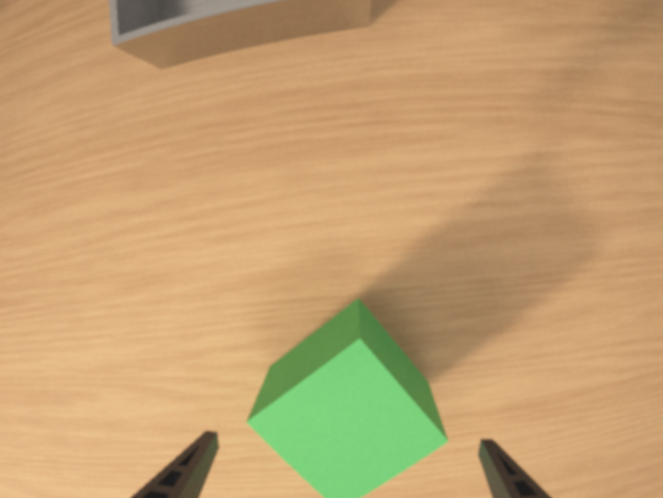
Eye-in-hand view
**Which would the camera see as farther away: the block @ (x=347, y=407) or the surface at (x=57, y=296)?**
the surface at (x=57, y=296)

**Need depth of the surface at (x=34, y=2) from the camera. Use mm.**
approx. 186 millimeters

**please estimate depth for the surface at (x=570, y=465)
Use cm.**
approx. 21.1 centimeters

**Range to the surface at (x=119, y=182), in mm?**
approx. 199 millimeters

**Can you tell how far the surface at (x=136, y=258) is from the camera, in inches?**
approx. 8.0 inches

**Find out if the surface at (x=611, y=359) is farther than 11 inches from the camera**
no

